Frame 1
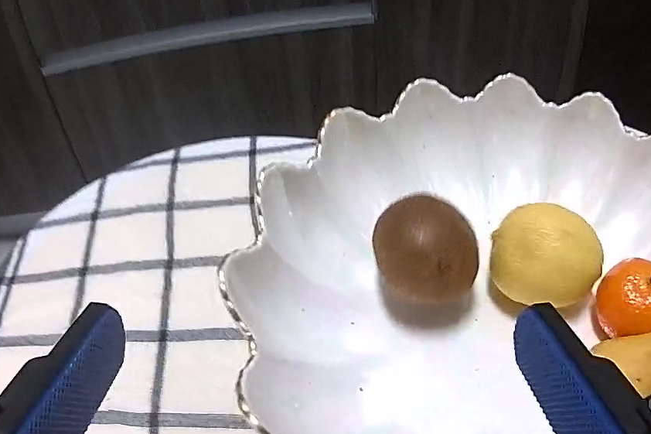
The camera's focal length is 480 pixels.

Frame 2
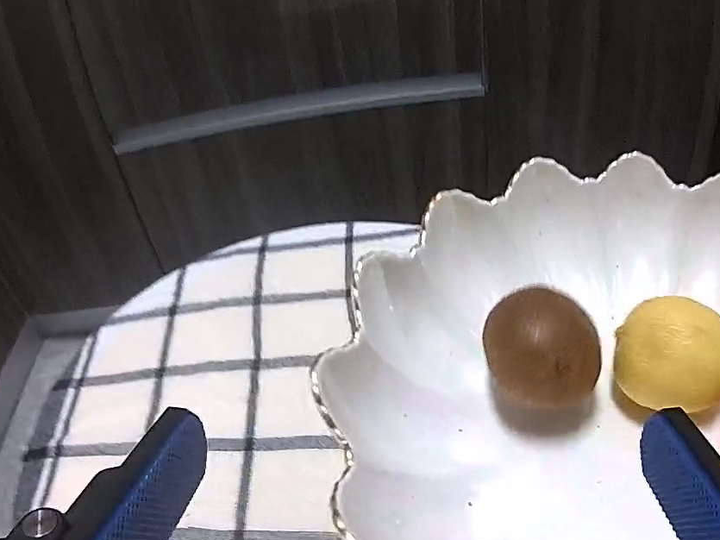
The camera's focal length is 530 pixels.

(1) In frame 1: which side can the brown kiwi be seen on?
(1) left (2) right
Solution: (2)
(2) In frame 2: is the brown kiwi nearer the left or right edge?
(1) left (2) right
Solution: (2)
